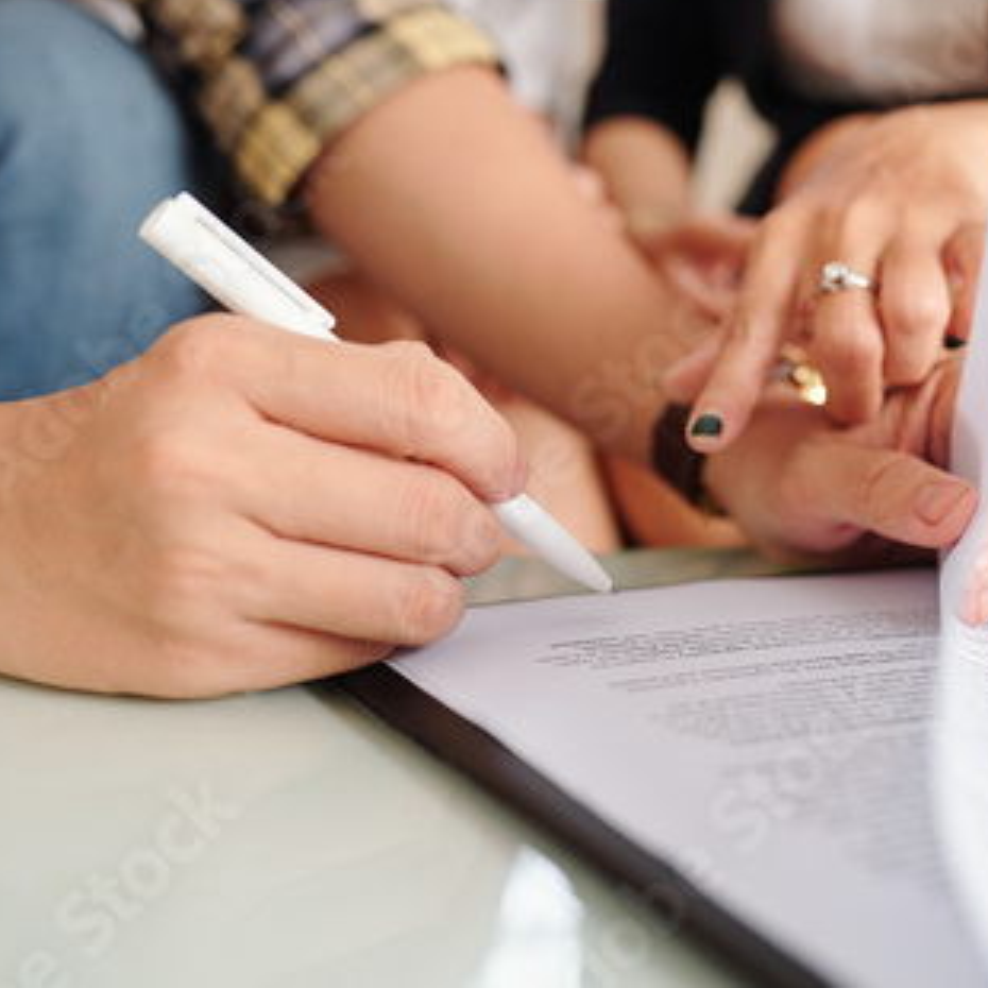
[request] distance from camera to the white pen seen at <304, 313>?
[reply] 13.2 inches
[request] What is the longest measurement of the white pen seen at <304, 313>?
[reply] 5.1 inches
